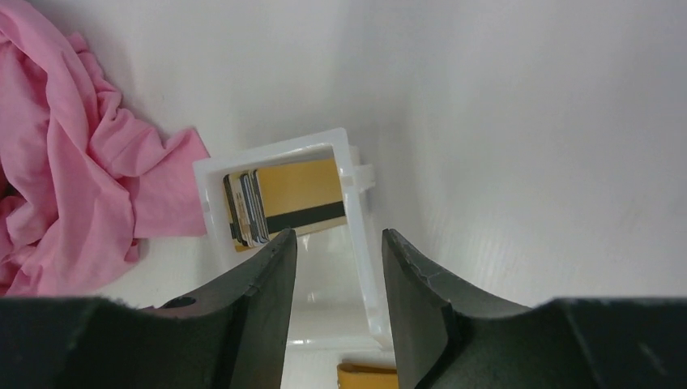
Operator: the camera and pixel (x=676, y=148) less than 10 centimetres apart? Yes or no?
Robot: no
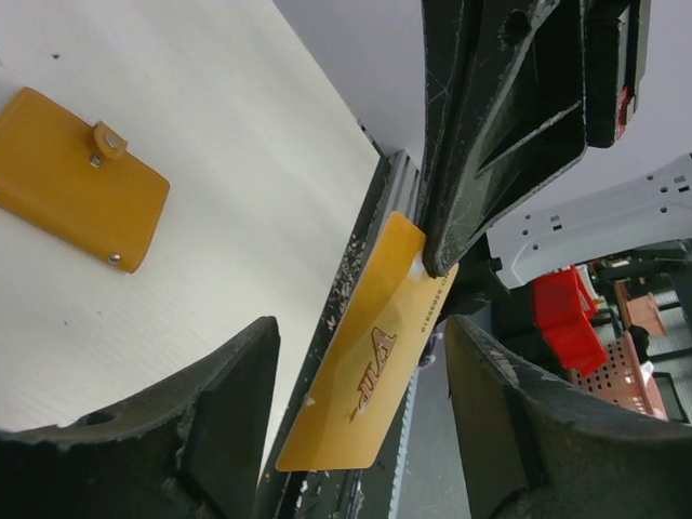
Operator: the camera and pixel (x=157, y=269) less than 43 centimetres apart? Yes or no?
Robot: yes
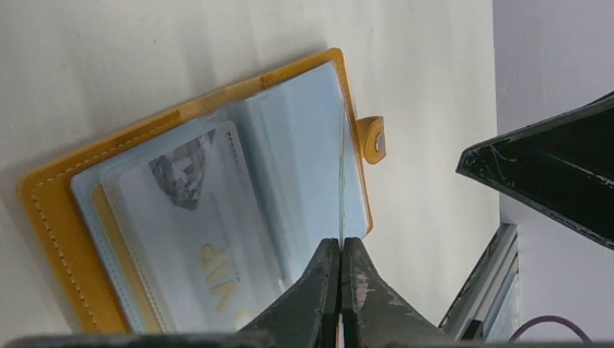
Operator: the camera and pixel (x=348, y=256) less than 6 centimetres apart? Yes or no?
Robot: no
